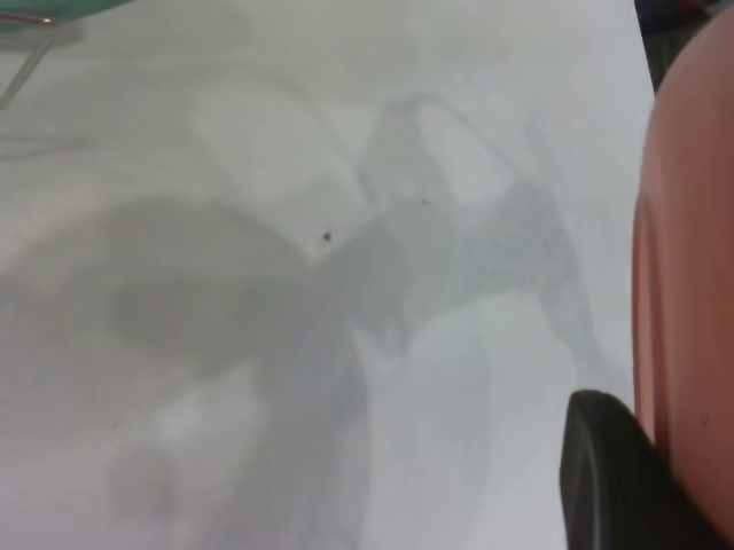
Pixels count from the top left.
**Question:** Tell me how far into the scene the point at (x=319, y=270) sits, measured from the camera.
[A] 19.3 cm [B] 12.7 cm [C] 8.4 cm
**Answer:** [A] 19.3 cm

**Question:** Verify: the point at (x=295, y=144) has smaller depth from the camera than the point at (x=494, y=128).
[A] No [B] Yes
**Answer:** [B] Yes

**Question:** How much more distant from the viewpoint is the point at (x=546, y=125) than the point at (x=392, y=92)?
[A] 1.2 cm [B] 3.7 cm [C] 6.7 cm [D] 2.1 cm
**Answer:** [B] 3.7 cm

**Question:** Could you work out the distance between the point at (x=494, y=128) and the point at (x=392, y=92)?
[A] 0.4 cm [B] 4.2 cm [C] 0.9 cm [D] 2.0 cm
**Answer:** [B] 4.2 cm

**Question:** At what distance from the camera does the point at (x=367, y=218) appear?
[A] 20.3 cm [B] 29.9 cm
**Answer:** [A] 20.3 cm

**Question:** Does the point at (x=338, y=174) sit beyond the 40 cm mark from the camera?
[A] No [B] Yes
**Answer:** [A] No

